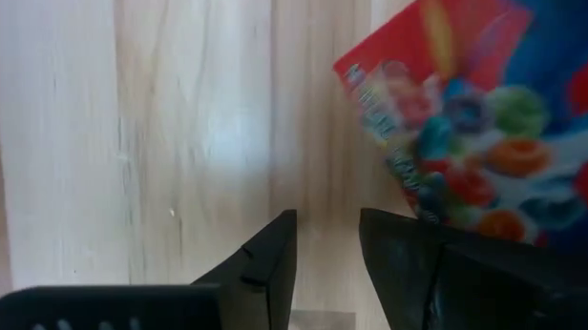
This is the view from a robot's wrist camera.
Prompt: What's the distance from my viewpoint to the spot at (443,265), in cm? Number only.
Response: 6.1

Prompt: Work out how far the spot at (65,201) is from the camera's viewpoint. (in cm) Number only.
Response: 11.2

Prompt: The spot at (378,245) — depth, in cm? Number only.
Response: 8.9

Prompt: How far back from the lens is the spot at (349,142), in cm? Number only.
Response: 10.8

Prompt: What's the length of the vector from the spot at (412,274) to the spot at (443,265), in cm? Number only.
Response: 0.9

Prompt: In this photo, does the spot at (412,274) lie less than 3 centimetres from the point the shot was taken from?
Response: no

